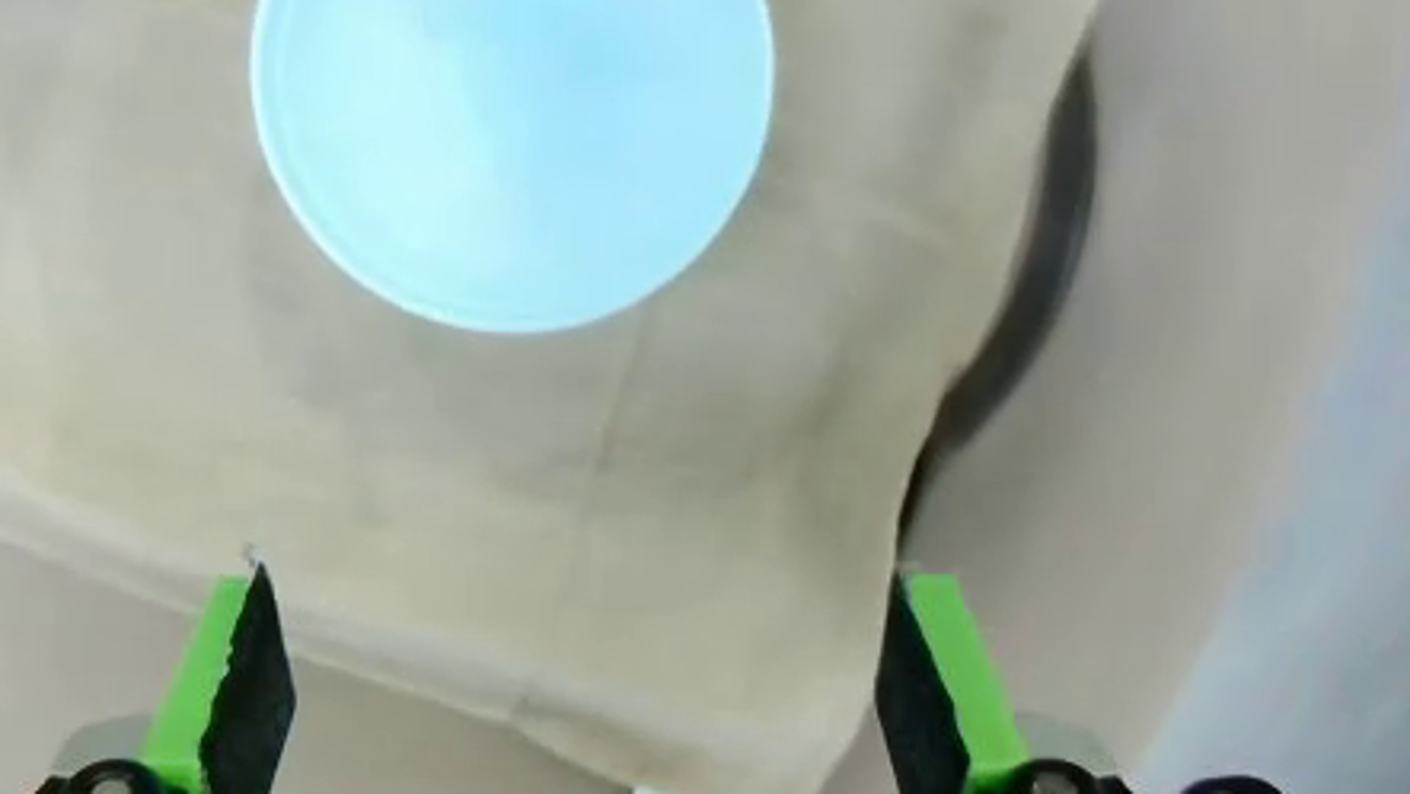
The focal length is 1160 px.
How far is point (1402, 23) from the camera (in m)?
0.27
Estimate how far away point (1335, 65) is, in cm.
27.1
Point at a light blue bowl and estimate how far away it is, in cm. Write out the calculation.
Position in the image: (515, 46)
Endpoints: (253, 70), (770, 70)
Apparent size = 770 − 253 = 517 px
Real size ≈ 11.2 cm
Depth = focal length × real size / apparent size = 1160 × 11.2 / 517 = 25.1 cm
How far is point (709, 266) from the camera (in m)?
0.29
